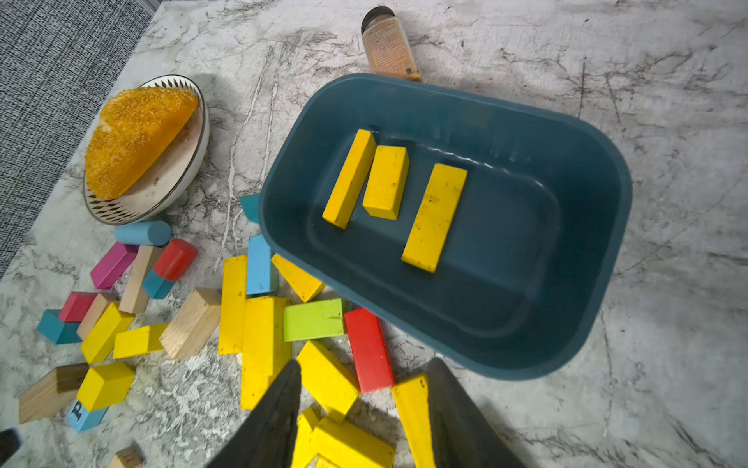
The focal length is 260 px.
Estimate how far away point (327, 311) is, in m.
0.24
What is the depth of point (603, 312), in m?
0.19
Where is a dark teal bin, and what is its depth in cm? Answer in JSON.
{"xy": [607, 194], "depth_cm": 16.1}
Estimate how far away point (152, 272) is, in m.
0.31
